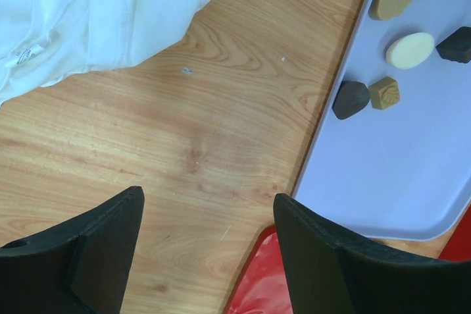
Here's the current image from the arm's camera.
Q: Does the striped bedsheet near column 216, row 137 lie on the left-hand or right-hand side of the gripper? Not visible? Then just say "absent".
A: absent
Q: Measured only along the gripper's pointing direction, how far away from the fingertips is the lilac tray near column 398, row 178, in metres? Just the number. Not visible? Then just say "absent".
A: 0.109
